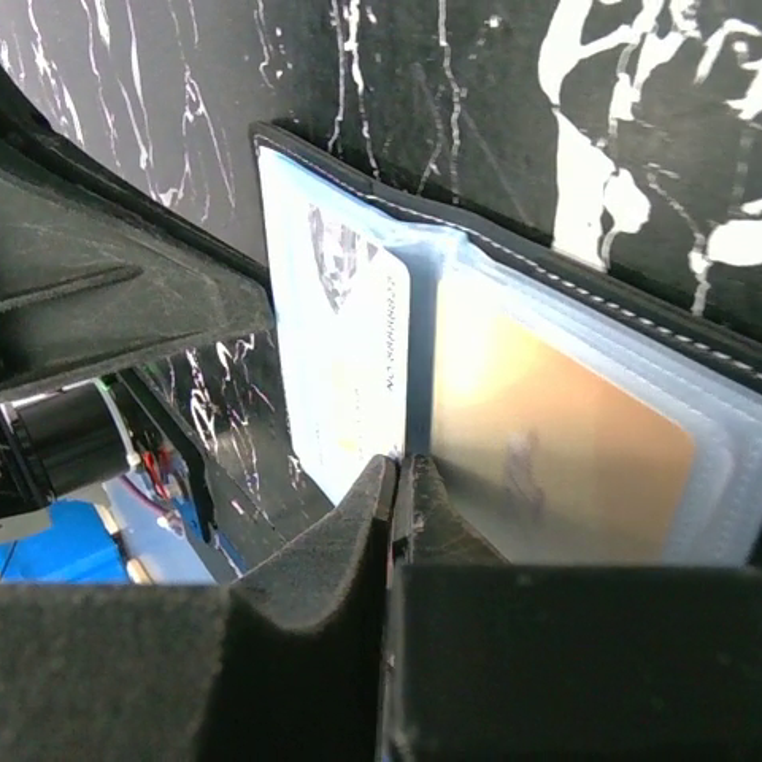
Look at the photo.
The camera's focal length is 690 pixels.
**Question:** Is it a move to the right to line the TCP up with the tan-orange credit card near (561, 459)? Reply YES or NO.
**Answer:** YES

